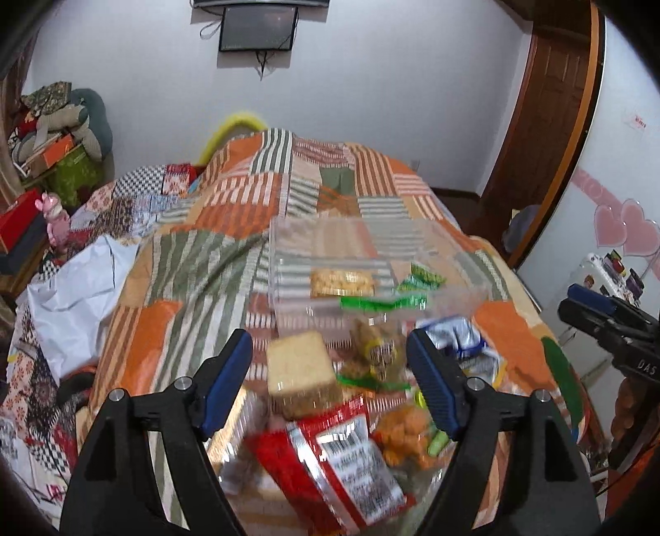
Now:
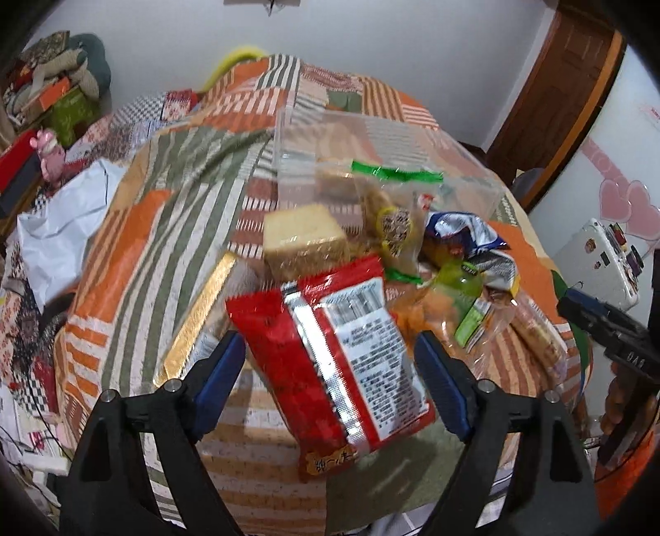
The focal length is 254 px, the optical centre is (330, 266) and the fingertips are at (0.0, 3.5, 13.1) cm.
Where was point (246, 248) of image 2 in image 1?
[252, 368]
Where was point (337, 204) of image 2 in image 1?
[332, 318]
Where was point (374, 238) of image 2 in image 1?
[363, 363]
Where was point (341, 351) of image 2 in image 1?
[333, 472]
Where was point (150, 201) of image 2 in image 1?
[160, 311]
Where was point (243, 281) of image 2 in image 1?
[254, 410]
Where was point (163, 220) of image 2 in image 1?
[175, 333]
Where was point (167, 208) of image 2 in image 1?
[176, 321]
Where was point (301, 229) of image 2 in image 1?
[299, 368]
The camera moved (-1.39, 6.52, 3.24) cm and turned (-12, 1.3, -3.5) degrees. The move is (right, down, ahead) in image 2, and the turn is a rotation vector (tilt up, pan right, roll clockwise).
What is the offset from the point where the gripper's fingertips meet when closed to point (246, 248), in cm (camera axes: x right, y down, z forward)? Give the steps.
Same point in image 1: (252, 368)
Lens distortion: too large to triangulate
Depth ≈ 22.2 cm
Right of the camera ≈ -7.7 cm
Down from the camera ≈ -1.6 cm
From the fingertips = (right, down, depth) − fingertips = (-7.7, -1.6, 22.2) − (0.0, 3.5, 13.1) = (-7.7, -5.1, 9.1) cm
Is that point where the fingertips would close? no
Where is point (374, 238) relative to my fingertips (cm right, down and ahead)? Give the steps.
Same point in image 1: (363, 363)
Lens distortion: too large to triangulate
Depth ≈ 20.2 cm
Right of the camera = (x − centre x) × depth ÷ focal length = (374 − 330) × 20.2 ÷ 254 = 3.5 cm
Down from the camera = (y − centre y) × depth ÷ focal length = (238 − 266) × 20.2 ÷ 254 = -2.2 cm
From the fingertips = (right, down, depth) − fingertips = (3.5, -2.2, 20.2) − (0.0, 3.5, 13.1) = (3.5, -5.7, 7.1) cm
Is that point where the fingertips would close? no
